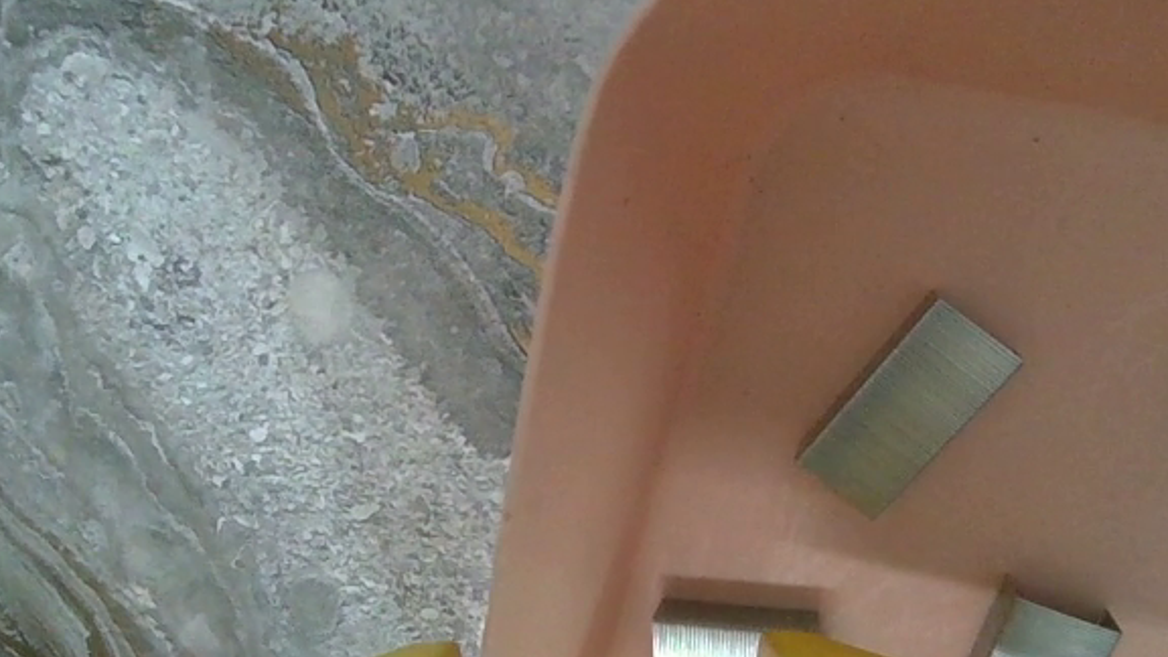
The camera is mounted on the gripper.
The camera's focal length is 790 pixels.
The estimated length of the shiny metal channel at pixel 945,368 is 1 in.
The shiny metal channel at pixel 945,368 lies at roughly 4 in from the camera.
